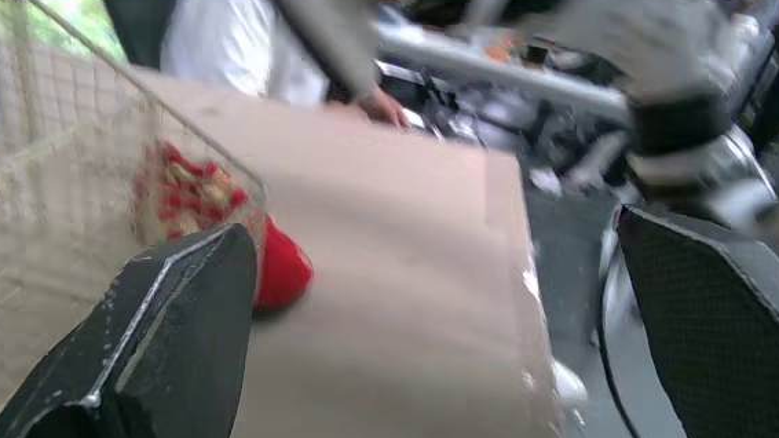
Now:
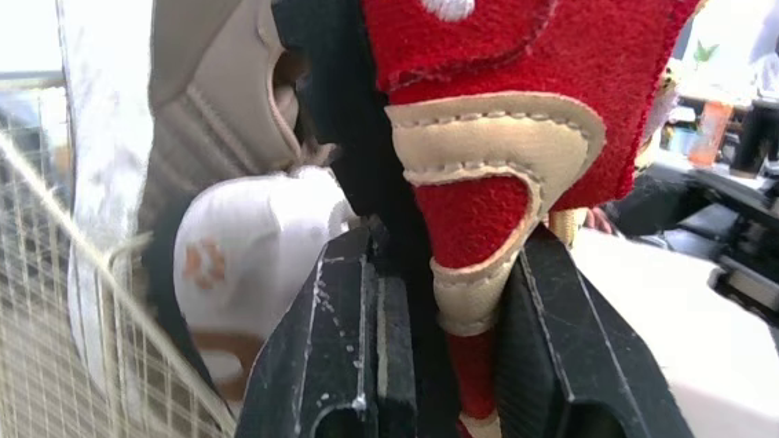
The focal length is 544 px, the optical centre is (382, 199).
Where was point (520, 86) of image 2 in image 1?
moved
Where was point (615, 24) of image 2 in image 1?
moved
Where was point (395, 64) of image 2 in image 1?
moved
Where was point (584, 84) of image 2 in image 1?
moved
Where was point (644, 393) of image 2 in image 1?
on the gripper
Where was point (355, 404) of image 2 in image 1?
moved
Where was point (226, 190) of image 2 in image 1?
out of view
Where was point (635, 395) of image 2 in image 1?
on the gripper
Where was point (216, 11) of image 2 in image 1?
out of view
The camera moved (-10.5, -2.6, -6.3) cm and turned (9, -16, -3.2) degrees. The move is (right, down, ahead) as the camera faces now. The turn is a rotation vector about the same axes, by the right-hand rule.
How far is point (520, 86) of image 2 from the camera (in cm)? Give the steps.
Same point in image 1: it moved, so can't triangulate
Estimated depth ≈ 6.4 cm
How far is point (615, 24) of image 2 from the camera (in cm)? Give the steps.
Same point in image 1: it moved, so can't triangulate
Estimated depth ≈ 6.3 cm
